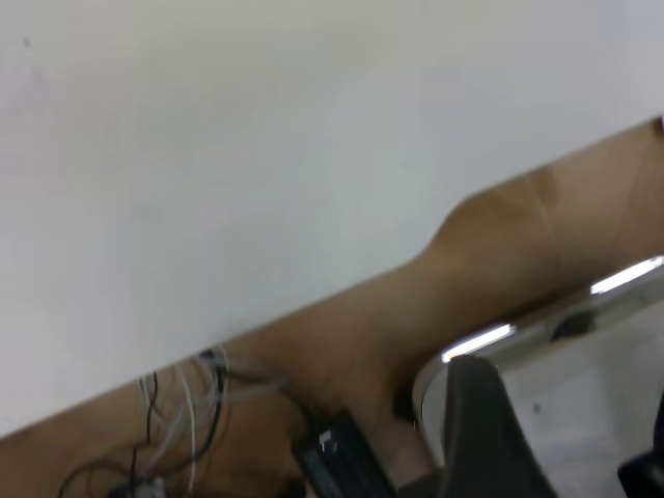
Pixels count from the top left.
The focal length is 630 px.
Any idea how far the surface at x=295, y=299 is from the brown floor at x=499, y=259? Round it. Answer: 0.19 m
Now determine: the brown floor at x=499, y=259 or the surface at x=645, y=66, which is farther from the camera? Answer: The brown floor at x=499, y=259
Along the viewing direction, how far away is the surface at x=51, y=267? Round it. Answer: 0.42 m
does the surface at x=36, y=335 exceed 0.2 m in distance from the camera
(Y/N) Answer: Y
What's the depth of the surface at x=295, y=299 in this frame? Round it. Answer: 0.42 m
